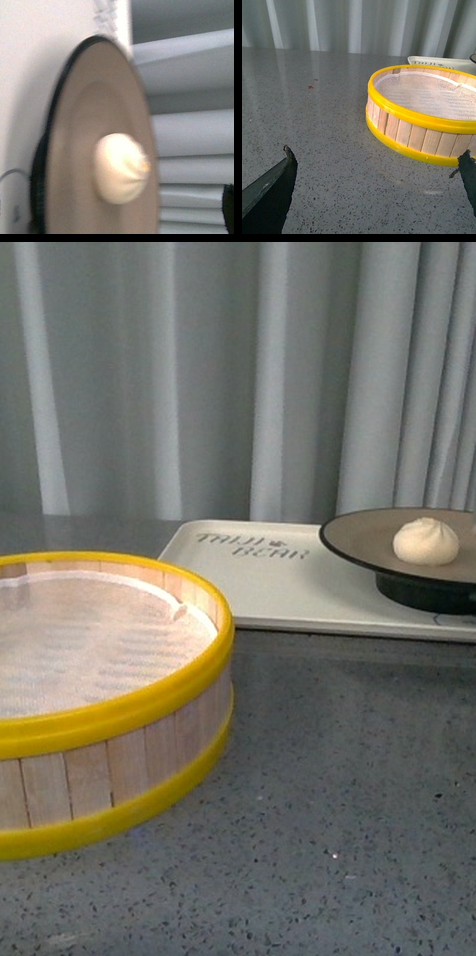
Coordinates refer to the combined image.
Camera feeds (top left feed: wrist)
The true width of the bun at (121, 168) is 47 mm.
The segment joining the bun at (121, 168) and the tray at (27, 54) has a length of 111 mm.
